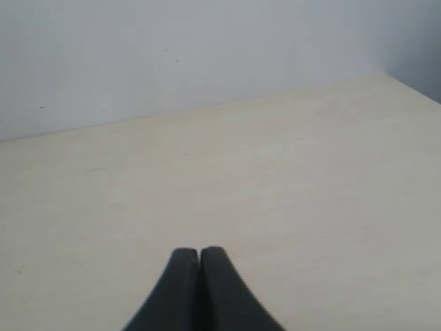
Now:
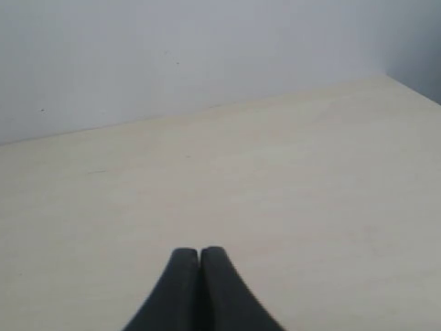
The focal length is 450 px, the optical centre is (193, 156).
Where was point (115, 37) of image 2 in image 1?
[114, 35]
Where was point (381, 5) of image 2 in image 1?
[381, 3]
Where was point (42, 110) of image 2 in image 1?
[41, 107]
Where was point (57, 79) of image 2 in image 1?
[55, 76]
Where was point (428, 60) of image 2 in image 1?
[428, 59]
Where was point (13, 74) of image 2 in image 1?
[11, 71]
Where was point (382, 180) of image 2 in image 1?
[382, 179]
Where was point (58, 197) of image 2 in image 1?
[56, 195]
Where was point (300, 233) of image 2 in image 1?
[299, 232]
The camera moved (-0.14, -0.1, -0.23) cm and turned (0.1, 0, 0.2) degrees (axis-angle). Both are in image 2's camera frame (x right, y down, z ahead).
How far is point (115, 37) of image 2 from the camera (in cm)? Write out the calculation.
In image 1: (114, 35)
Lens distortion: small
Corrected for the turn = (114, 35) rotated by (-0.1, 0, -0.2) degrees = (114, 36)
Parallax in x = 114 − 115 = -1 px, too small to triangulate
Depth by eye ≈ 63.6 cm
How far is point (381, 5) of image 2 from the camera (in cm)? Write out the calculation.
In image 1: (381, 3)
Lens distortion: small
Corrected for the turn = (381, 3) rotated by (-0.1, 0, -0.2) degrees = (380, 3)
Parallax in y = 3 − 5 = -2 px, too small to triangulate
Depth by eye ≈ 66.6 cm
